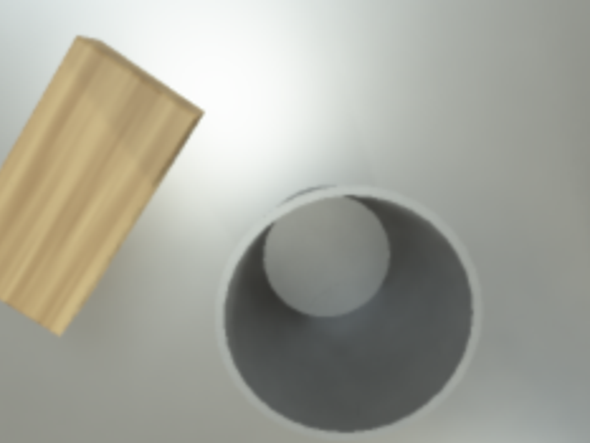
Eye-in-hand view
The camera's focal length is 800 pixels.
distant one of the block located at <74, 183>, point <489, 315>: point <489, 315>
camera range to point <414, 305>: 31.0 centimetres
shallower of point <49, 294> and point <64, 337>: point <49, 294>
